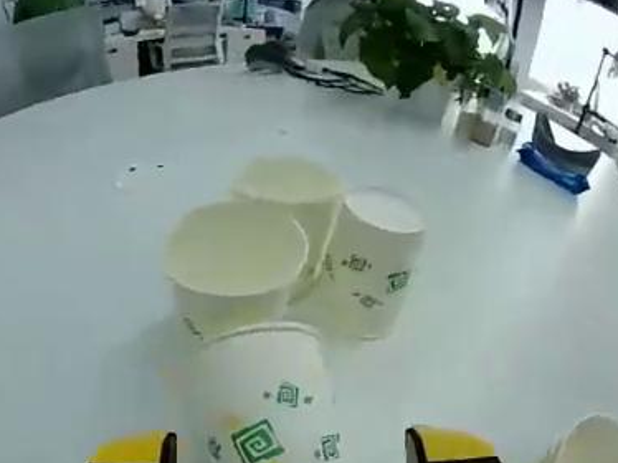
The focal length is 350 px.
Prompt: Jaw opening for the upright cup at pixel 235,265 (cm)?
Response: 6.5 cm

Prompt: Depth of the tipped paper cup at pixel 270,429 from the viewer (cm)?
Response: 11.9 cm

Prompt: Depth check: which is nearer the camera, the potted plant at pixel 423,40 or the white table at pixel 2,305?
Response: the white table

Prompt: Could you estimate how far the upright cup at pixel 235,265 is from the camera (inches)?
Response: 6.0 in

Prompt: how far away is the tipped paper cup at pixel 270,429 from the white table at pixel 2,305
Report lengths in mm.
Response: 244 mm

